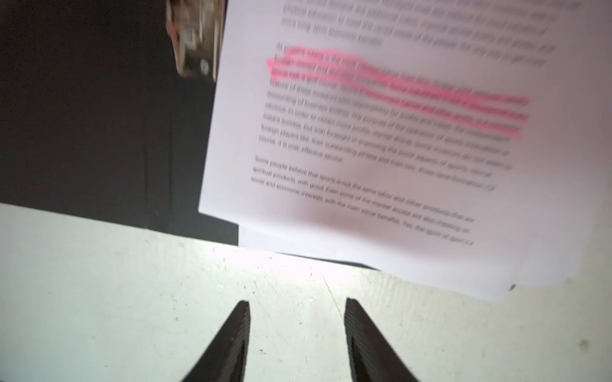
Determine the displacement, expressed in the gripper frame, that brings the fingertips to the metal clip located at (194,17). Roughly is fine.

6 cm to the left, 12 cm up and 10 cm forward.

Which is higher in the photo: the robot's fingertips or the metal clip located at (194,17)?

The metal clip located at (194,17).

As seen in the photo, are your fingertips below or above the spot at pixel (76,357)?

Above.

